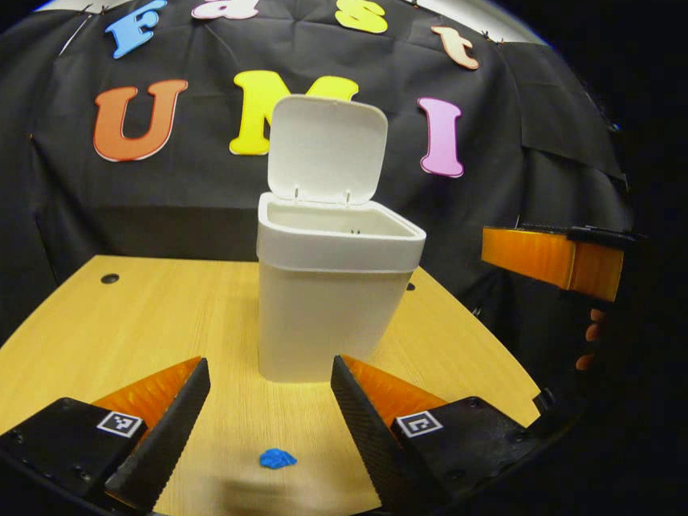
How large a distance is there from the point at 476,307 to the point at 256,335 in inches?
37.25

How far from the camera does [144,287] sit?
0.44 m

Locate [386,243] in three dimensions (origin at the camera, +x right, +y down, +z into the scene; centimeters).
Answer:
(4.2, -1.6, 24.7)

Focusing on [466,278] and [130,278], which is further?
[466,278]

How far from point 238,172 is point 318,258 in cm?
48.3

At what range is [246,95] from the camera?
0.50 m

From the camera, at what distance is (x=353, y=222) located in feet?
1.38

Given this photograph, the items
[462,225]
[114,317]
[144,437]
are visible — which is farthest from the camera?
[462,225]

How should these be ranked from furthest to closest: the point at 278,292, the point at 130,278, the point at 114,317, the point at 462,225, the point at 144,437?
the point at 462,225
the point at 130,278
the point at 114,317
the point at 278,292
the point at 144,437

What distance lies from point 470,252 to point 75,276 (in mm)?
1231

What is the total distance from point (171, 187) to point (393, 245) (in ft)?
1.92

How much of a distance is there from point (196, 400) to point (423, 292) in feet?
2.11

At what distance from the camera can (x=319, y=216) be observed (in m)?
0.40

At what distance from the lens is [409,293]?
0.65 metres

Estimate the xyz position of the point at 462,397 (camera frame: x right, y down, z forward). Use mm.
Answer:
(218, 252, 335)

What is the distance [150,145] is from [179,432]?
28.03 inches

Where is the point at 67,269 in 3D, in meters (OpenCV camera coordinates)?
(-0.860, 0.042, 0.452)

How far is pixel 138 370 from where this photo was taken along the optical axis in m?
0.25

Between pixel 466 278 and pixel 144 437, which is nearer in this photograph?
pixel 144 437

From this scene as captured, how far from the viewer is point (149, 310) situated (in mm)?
378

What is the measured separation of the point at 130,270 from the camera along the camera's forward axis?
0.48m

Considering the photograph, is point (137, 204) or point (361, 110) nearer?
point (361, 110)

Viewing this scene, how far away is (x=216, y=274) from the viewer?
573 millimetres
